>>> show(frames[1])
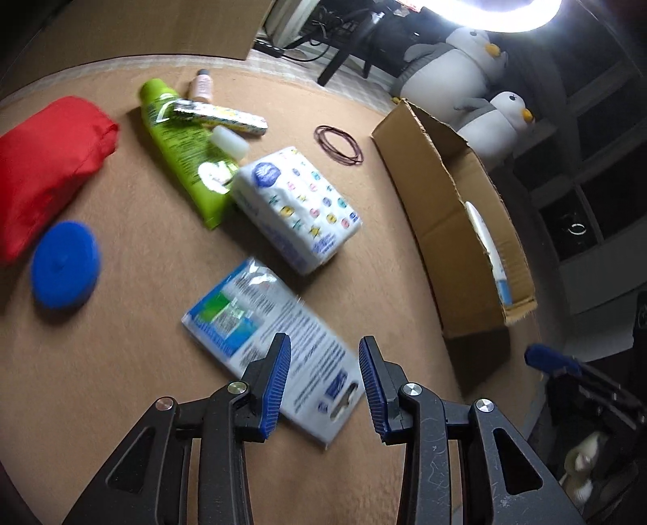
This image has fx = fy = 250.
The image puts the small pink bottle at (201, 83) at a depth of 15.2 centimetres.
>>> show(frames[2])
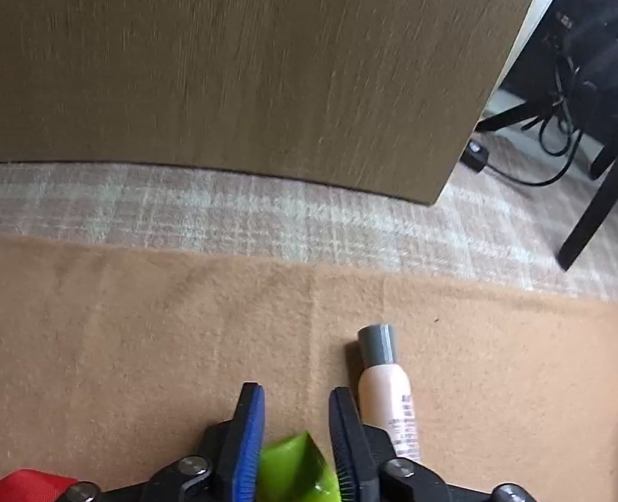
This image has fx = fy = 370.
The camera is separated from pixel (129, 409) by 11.8 centimetres.
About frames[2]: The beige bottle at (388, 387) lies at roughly 12.8 centimetres from the camera.
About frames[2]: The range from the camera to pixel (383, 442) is 8.7 centimetres.
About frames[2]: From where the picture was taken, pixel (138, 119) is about 16.4 centimetres away.
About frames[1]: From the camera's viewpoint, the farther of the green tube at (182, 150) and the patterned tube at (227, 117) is the patterned tube.
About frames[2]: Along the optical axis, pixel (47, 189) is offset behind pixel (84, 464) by 6.1 centimetres.
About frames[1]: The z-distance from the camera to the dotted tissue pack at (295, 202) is 13.8 centimetres.
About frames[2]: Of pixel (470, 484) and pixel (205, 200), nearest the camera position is pixel (470, 484).
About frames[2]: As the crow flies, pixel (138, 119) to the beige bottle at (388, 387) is 16.7 centimetres.
